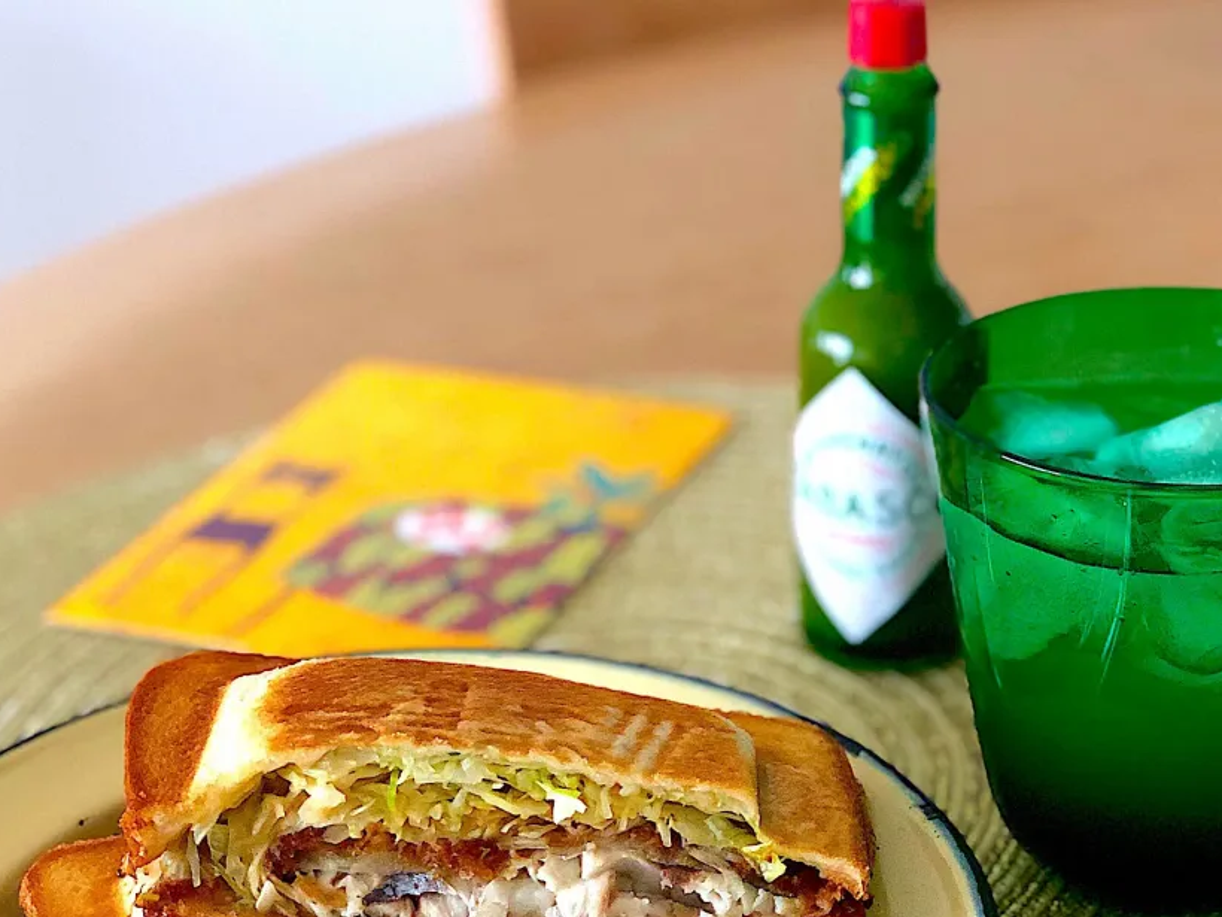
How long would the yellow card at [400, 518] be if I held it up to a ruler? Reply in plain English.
Probably 15.4 centimetres.
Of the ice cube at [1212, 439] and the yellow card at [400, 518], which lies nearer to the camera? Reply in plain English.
That would be the ice cube.
